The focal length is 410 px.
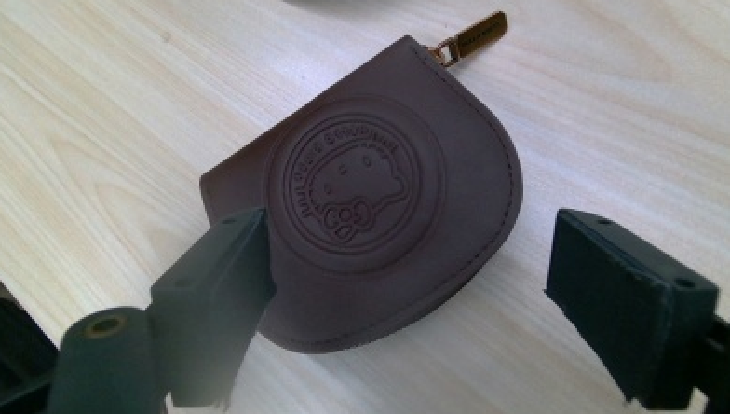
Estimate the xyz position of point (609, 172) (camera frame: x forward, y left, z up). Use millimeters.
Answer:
(143, -88, 12)

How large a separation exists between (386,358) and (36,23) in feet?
0.87

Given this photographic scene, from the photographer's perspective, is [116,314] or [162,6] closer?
[116,314]

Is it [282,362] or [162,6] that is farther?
[162,6]

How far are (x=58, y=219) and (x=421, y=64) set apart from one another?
0.20m

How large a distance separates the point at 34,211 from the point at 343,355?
0.590 feet

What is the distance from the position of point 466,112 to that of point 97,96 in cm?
19.1

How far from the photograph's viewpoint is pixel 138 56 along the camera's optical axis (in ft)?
0.68

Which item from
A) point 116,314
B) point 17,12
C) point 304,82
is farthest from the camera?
point 17,12

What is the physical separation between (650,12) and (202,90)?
191 mm

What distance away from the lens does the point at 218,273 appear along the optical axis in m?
0.07

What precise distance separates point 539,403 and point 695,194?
8.9 centimetres

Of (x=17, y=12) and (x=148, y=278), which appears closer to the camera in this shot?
(x=148, y=278)

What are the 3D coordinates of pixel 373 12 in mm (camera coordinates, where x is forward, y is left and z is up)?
(176, -4, 85)

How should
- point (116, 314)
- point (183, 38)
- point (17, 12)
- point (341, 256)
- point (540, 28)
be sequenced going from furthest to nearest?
point (17, 12) > point (183, 38) > point (540, 28) > point (341, 256) > point (116, 314)

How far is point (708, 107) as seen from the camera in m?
0.14

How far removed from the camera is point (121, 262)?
192 millimetres

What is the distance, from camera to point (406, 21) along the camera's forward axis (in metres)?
0.17

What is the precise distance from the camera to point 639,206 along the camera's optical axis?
13.9 cm

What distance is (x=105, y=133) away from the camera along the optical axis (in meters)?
0.21

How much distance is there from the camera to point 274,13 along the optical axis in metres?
0.19

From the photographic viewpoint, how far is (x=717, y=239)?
13.1 cm

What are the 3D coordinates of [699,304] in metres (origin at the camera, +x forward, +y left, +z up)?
(0.063, -0.054, -0.016)
